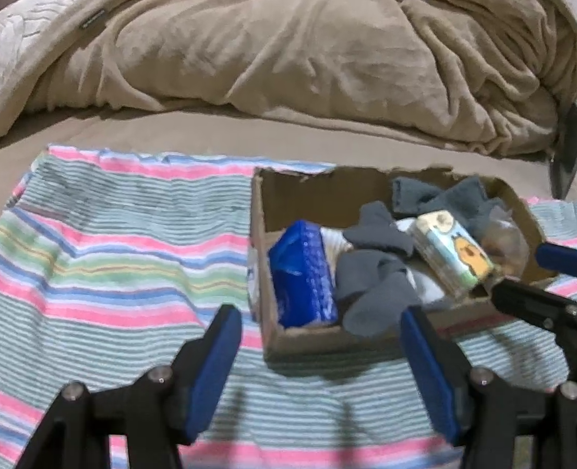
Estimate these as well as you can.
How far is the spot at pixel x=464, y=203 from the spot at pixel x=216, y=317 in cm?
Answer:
22.7 centimetres.
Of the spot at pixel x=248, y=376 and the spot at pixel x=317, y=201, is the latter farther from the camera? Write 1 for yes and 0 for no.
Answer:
1
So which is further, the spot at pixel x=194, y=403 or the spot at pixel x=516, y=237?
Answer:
The spot at pixel x=516, y=237.
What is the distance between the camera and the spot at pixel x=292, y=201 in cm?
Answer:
25.5 centimetres.
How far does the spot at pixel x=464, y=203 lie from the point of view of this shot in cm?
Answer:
24.3 centimetres.
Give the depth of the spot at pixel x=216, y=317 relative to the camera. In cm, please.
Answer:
11.0 centimetres.
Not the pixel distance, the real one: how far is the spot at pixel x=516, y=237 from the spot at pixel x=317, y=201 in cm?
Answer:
17.7 centimetres.
